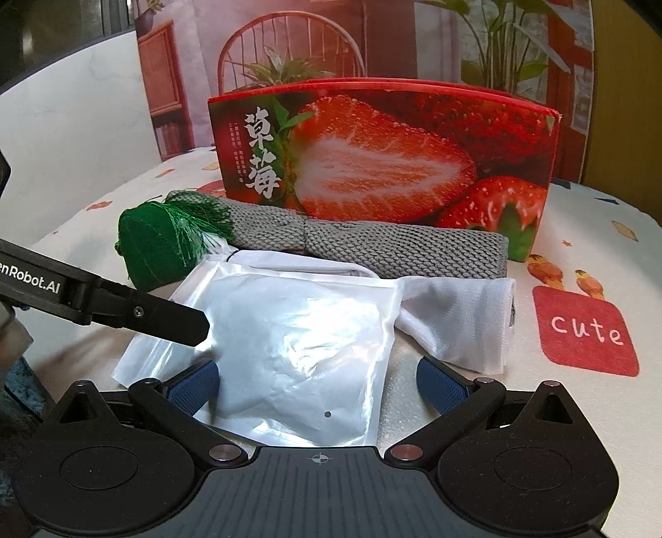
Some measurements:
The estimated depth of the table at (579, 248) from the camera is 0.240 m.
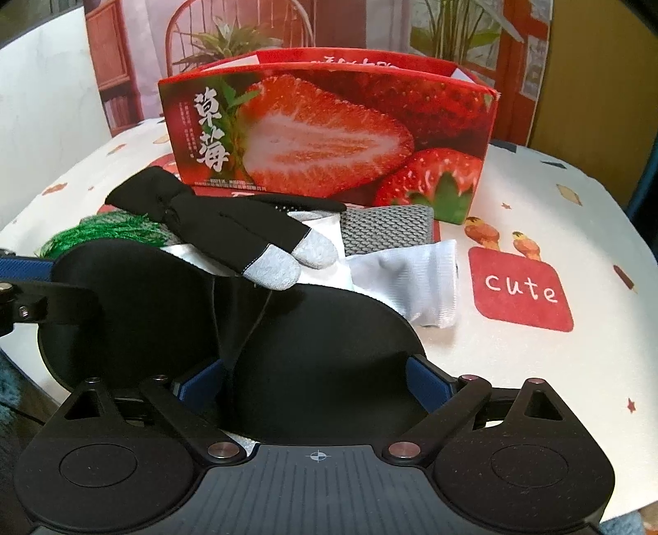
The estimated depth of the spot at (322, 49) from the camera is 0.359 m.
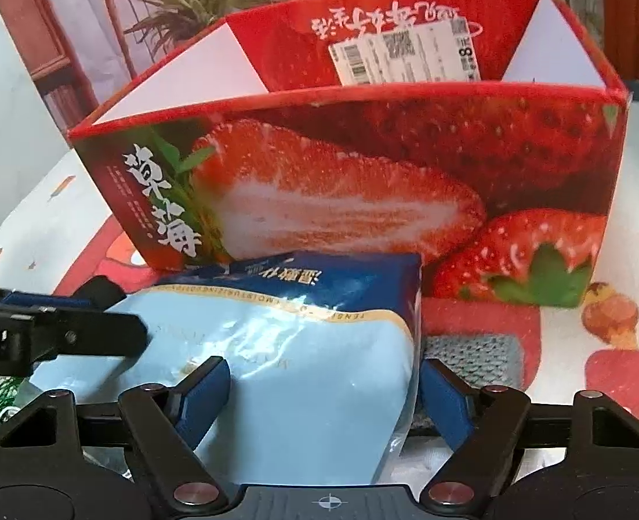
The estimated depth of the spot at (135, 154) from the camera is 0.240 m.
